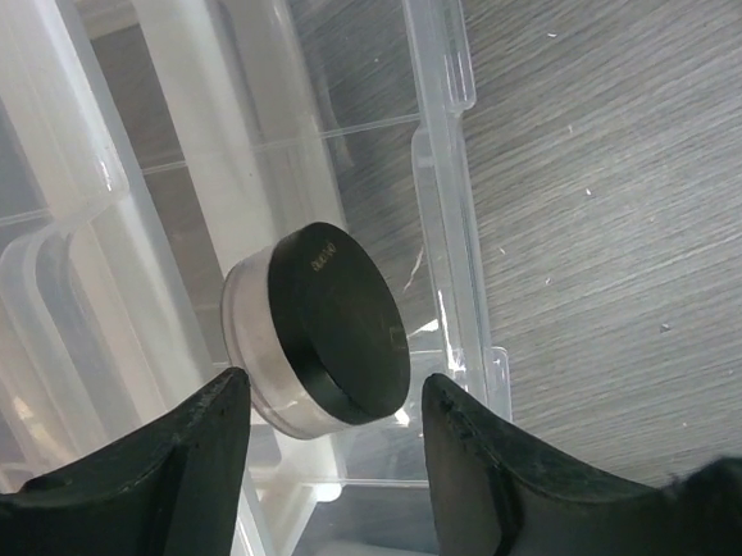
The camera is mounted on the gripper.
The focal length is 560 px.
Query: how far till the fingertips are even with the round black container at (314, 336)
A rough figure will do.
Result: Roughly 1 centimetre.
